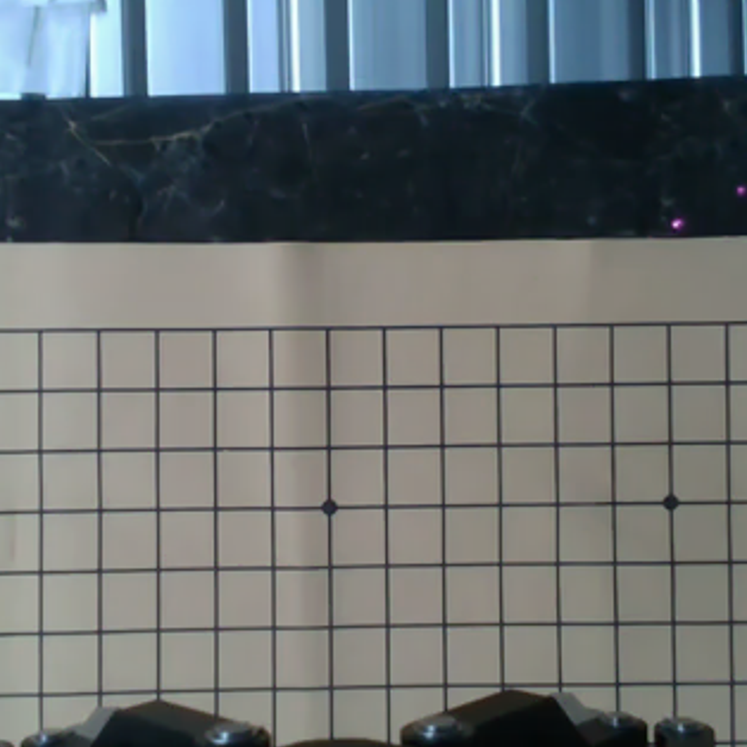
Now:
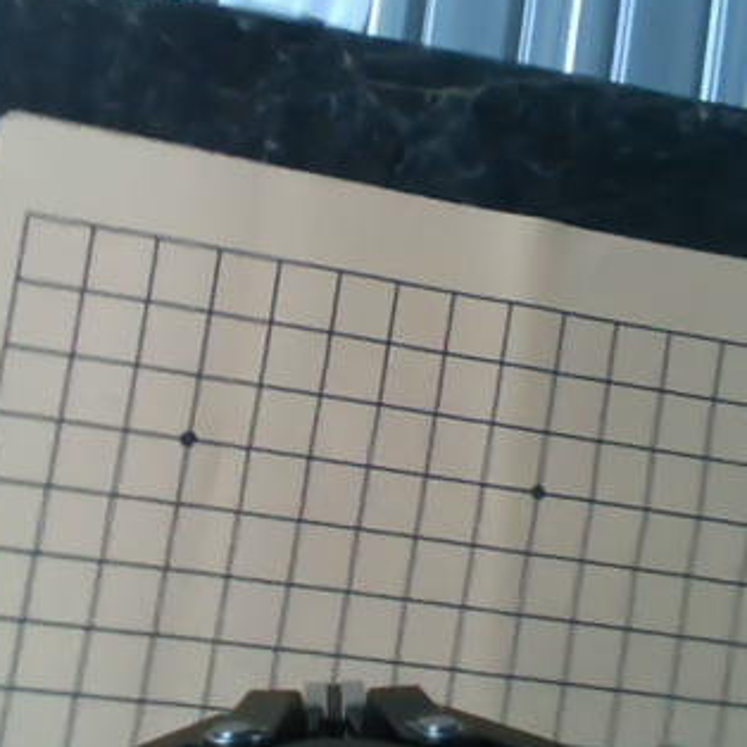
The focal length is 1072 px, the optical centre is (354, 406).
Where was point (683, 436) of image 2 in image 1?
[472, 427]
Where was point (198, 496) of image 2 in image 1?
[1, 563]
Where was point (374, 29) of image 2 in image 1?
[94, 91]
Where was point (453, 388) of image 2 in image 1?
[228, 422]
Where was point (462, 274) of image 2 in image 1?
[219, 310]
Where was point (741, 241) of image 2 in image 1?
[504, 220]
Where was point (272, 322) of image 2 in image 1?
[41, 390]
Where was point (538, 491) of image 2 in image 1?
[330, 506]
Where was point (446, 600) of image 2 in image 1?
[256, 624]
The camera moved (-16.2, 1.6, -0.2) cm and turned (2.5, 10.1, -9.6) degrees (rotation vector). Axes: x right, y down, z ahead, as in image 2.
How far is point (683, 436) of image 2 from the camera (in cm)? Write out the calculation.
In image 1: (472, 427)
Lens distortion: small
Without the rotation = (472, 427) rotated by (-2.5, -10.1, 9.6) degrees = (274, 477)
Parallax in x = 274 - 683 = -409 px
Pixels from centre = 274 - 354 = -80 px
Depth = (focal length * move right - pixels from centre * move ahead) / parallax = (1072 * (-16.2) - (-80) * (-0.2)) / (-409) = (-17366.4 - 16) / (-409) = -17382.4 / (-409) = 42.5 cm
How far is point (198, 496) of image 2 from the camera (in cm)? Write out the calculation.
In image 1: (1, 563)
Lens distortion: small
Without the rotation = (1, 563) rotated by (-2.5, -10.1, 9.6) degrees = (-254, 542)
Parallax in x = -254 - 198 = -452 px
Pixels from centre = -254 - 354 = -608 px
Depth = (focal length * move right - pixels from centre * move ahead) / parallax = (1072 * (-16.2) - (-608) * (-0.2)) / (-452) = (-17366.4 - 121.6) / (-452) = -17488 / (-452) = 38.7 cm
